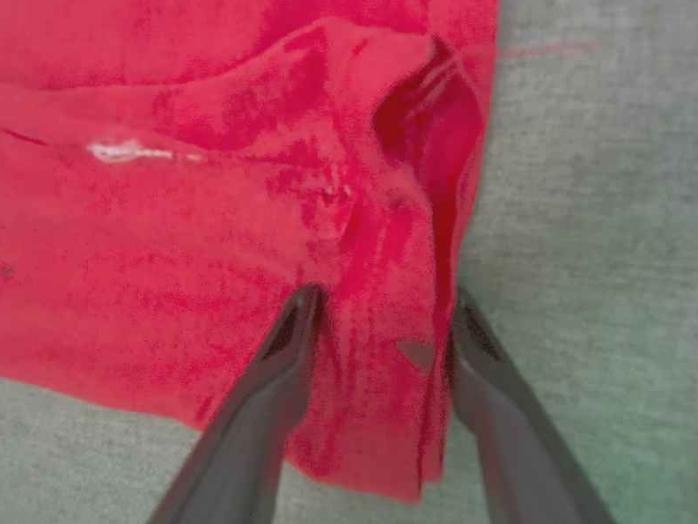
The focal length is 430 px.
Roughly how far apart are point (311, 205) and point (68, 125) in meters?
0.070

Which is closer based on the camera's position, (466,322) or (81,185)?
(466,322)

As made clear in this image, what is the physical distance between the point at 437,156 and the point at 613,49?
0.125ft

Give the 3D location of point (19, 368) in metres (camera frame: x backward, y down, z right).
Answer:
(-0.137, 0.033, -0.103)

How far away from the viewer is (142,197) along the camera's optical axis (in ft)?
0.366

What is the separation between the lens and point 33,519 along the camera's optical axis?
0.140 m

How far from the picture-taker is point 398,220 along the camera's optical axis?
0.090 metres

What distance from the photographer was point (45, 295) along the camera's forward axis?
0.129 metres

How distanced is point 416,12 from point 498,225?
0.045 metres

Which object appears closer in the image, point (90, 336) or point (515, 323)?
point (515, 323)

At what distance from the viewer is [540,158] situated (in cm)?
8.3

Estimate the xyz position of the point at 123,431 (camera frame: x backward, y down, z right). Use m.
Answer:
(-0.127, 0.049, -0.066)

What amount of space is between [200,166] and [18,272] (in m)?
0.073

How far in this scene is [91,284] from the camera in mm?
123

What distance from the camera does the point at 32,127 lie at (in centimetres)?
11.9

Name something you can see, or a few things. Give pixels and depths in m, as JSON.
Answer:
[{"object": "garment", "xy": [77, 226], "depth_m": 0.120}]

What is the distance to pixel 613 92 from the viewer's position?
0.079m
